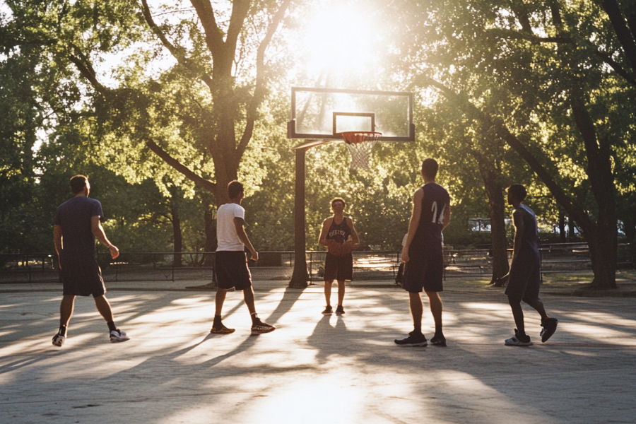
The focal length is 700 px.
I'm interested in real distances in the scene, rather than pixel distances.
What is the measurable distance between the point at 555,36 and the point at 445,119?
13.3ft

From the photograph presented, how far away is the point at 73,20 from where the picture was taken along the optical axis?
2403cm

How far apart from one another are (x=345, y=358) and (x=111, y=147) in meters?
21.6

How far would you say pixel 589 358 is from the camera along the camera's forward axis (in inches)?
289

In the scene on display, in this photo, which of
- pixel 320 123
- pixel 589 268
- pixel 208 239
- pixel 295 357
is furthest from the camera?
pixel 208 239

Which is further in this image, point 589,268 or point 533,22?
point 589,268

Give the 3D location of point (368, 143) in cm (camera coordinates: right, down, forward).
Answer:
(129, -176, 1777)

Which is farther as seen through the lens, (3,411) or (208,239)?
(208,239)

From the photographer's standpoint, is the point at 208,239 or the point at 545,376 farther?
the point at 208,239

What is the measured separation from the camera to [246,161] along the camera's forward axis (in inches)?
1109

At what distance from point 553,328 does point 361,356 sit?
2483mm

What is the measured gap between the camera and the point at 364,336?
9359 millimetres

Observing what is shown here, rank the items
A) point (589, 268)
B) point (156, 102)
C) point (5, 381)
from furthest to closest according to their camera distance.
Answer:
point (589, 268), point (156, 102), point (5, 381)

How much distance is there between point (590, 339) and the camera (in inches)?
350

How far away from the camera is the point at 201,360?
7.33 meters

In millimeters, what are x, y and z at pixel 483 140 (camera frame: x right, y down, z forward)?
(4902, -2131, 20719)

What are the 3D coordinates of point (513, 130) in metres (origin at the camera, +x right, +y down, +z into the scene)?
(5.93, -2.48, 21.17)

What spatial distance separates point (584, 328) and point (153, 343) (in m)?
6.14

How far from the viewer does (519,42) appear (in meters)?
19.1

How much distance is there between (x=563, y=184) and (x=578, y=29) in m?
29.0

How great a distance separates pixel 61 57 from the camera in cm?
2333

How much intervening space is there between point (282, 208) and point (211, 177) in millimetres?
10278

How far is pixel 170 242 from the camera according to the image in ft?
166
